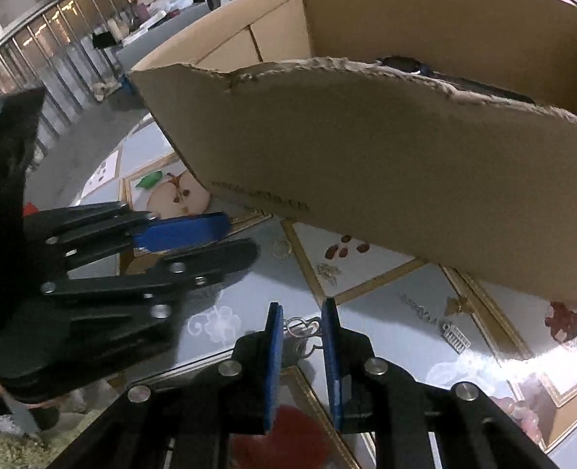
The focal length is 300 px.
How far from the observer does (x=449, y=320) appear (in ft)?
0.438

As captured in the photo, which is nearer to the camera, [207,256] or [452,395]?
[452,395]

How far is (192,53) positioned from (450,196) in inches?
6.67

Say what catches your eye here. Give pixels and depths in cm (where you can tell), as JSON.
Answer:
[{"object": "thin chain", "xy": [417, 306]}, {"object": "small silver comb-like clip", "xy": [456, 334], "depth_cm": 12.8}]

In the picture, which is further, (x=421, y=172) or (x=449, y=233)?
(x=449, y=233)

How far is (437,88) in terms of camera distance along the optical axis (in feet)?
0.221

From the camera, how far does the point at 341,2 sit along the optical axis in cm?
22.5

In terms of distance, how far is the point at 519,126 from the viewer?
6.1cm

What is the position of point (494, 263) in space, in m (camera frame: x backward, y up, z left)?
(-0.120, -0.014, -0.100)

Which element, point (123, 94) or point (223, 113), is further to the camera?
point (123, 94)

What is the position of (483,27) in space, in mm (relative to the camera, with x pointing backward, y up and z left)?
(-175, 185, -170)

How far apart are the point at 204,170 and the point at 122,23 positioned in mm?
1799

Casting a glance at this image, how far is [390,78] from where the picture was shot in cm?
7.3

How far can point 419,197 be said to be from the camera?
0.112 m

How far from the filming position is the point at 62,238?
12.6 centimetres

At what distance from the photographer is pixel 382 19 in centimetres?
22.2

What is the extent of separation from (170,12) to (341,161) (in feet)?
5.584

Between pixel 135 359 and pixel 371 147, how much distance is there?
11.2 centimetres
